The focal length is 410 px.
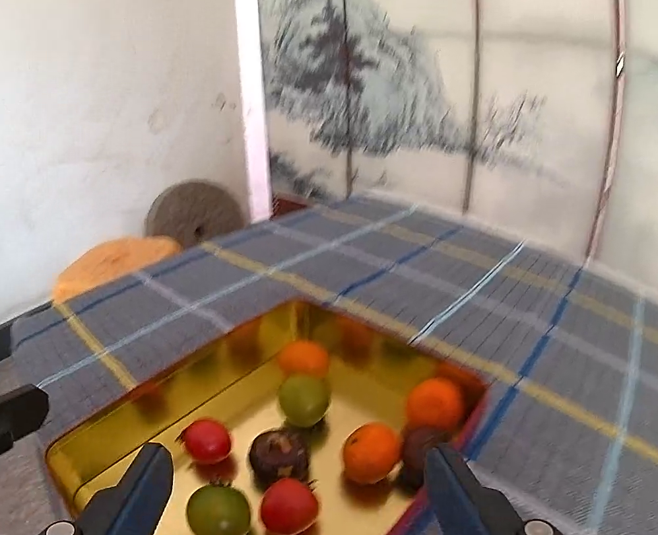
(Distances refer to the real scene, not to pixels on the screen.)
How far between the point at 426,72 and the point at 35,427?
134.4 cm

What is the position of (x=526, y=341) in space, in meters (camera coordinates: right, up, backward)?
(0.197, -0.065, -0.364)

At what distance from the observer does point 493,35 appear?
959mm

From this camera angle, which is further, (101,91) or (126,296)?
(101,91)

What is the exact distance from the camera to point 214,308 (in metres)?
0.408

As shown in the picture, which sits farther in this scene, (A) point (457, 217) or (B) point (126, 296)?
(A) point (457, 217)

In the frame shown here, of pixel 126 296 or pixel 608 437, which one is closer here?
pixel 608 437

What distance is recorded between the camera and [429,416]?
0.243m

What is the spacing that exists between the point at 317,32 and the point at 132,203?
3.308 feet

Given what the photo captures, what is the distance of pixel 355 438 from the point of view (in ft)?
0.737

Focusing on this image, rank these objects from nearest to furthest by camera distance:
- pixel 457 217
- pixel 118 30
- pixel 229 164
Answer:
pixel 457 217, pixel 118 30, pixel 229 164

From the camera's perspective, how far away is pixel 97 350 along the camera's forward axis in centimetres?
34.1

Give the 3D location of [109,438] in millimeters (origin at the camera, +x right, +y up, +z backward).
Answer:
(-142, -105, -216)

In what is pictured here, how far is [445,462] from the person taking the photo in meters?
0.094

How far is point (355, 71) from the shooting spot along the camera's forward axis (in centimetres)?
135.3

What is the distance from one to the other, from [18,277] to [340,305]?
57.92 inches

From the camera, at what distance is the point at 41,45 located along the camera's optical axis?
1040 mm

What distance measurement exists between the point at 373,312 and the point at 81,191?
143.0 centimetres

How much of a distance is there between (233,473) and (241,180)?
1795 mm

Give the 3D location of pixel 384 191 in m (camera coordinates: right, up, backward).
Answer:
(0.203, 0.282, -1.463)

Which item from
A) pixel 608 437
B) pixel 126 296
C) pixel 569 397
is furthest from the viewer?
pixel 126 296

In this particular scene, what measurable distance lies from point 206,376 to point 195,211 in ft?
4.890

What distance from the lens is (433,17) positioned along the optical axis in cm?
107.9
